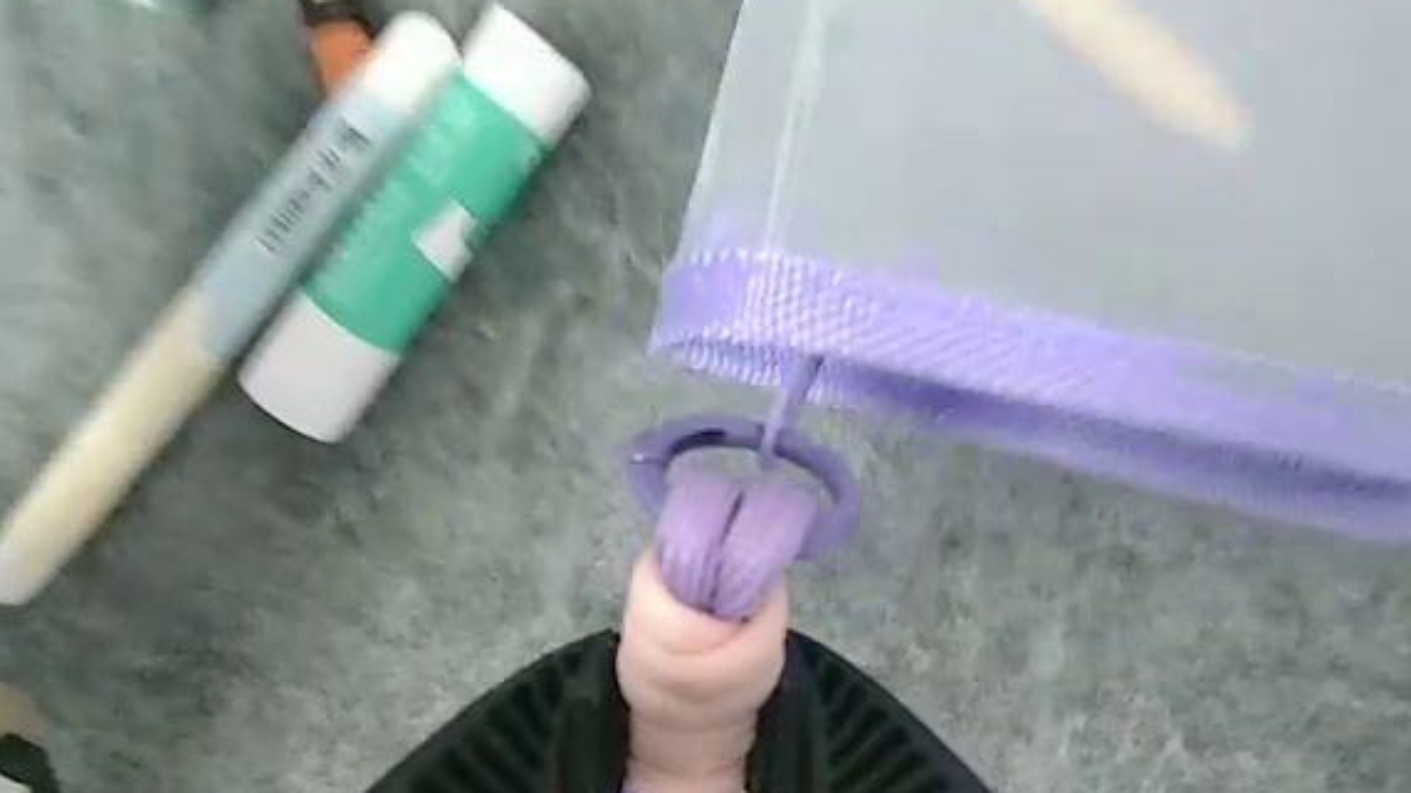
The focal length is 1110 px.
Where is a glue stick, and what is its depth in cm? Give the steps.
Location: (337, 342)
Edges: (284, 424), (545, 43)
Apparent size = sqrt((545 - 284)^2 + (424 - 43)^2) = 462 px
Actual size ≈ 8.2 cm
Depth = focal length * actual size / apparent size = 1110 * 8.2 / 462 = 19.7 cm
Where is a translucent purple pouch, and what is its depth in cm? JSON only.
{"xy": [1140, 188], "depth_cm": 20.6}
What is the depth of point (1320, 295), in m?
0.208
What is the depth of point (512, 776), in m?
0.105
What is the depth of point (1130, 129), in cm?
20.4
